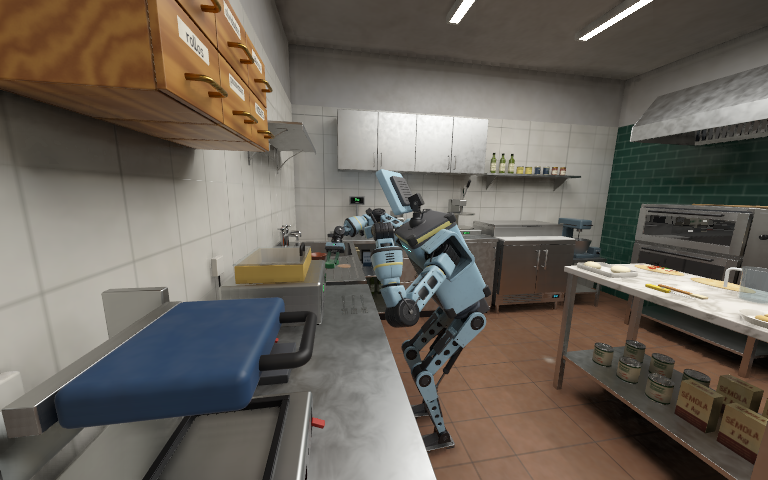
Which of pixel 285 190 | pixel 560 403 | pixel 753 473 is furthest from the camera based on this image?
pixel 285 190

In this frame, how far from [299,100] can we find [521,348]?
336.5 centimetres

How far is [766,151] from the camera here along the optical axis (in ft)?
8.02

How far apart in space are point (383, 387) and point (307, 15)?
3003mm

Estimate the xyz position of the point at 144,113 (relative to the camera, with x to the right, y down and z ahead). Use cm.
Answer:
(-42.8, -22.6, 48.6)

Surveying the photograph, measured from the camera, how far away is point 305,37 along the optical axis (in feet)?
9.04

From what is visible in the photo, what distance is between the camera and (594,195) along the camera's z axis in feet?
12.60

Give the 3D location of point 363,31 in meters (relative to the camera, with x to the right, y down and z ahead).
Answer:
(-0.199, -2.019, 2.635)

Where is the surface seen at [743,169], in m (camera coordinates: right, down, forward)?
(3.414, -0.669, 2.584)

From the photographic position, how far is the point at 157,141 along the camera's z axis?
71.8 cm

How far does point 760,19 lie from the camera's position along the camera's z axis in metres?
2.35

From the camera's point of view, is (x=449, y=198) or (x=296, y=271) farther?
(x=449, y=198)

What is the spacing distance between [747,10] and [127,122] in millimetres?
4244

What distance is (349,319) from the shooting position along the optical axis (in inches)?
39.91

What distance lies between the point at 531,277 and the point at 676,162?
6.922 ft

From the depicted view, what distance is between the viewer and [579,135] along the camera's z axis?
3.64 metres

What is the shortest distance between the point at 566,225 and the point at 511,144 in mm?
1258

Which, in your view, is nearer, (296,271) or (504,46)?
(296,271)

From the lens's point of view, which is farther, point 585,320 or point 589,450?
point 585,320

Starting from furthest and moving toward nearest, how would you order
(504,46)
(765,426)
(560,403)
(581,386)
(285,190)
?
(504,46) → (285,190) → (581,386) → (560,403) → (765,426)

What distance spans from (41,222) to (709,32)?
4596mm

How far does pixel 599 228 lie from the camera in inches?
155.50

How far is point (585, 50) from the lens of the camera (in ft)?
9.54
